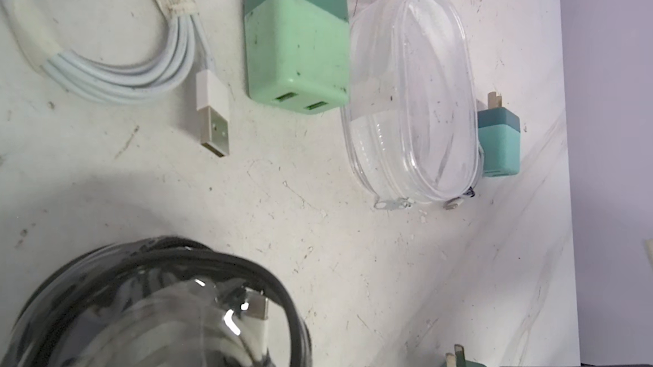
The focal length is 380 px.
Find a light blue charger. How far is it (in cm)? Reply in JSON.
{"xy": [498, 143], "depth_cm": 29.4}
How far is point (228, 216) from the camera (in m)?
0.15
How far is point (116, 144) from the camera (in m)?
0.12
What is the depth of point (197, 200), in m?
0.14
